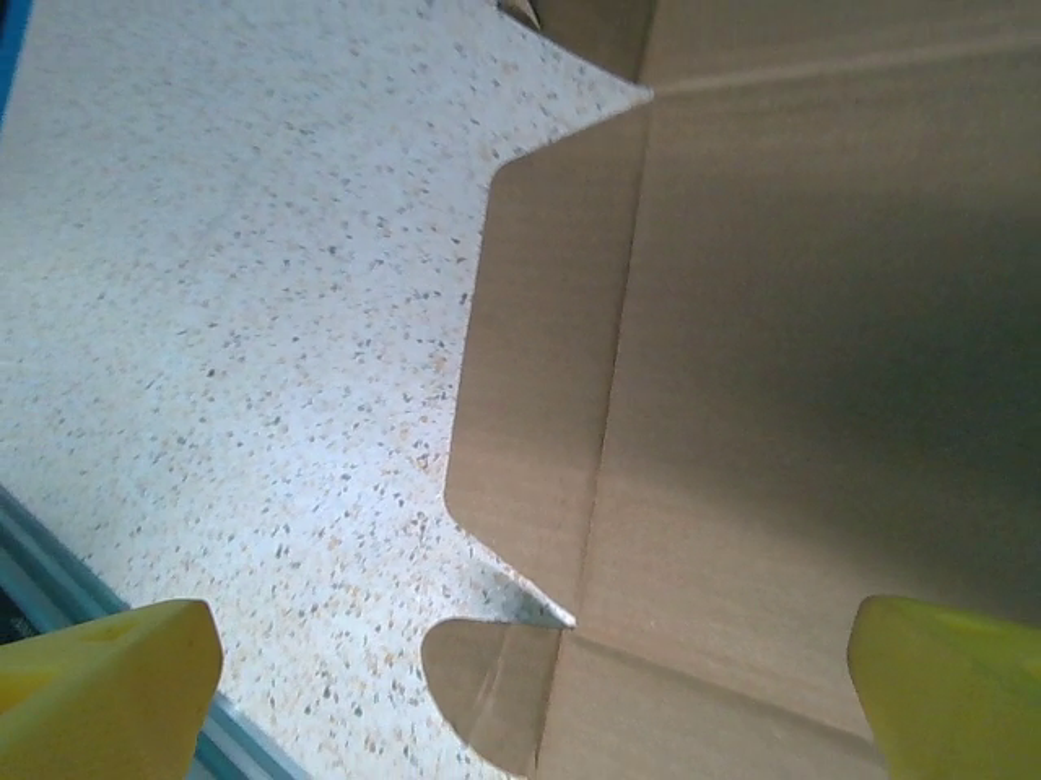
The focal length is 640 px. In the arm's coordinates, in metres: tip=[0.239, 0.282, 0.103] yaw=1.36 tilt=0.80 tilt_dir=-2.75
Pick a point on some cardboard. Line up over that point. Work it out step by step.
Cardboard: at (750, 389)
Going straight down, the gripper lands at: (702, 574)
Offset right in the image ≈ 0.016 m
Offset up in the image ≈ 0.048 m
Image right, in the arm's axes = (cos(yaw), sin(yaw)) = (cos(1.36), sin(1.36)) = (0.209, 0.978)
Image up, in the arm's axes = (-sin(yaw), cos(yaw)) = (-0.978, 0.209)
Move = offset right × image right + offset up × image up = 0.016 × (0.209, 0.978) + 0.048 × (-0.978, 0.209) = (-0.044, 0.026) m
Goal = tip + move = (0.239, 0.282) + (-0.044, 0.026) = (0.195, 0.308) m
Length of the move = √((-0.044)² + 0.026²) = 0.051 m
Lined up already (within 0.02 m)? 0.051 ≥ 0.02, so no
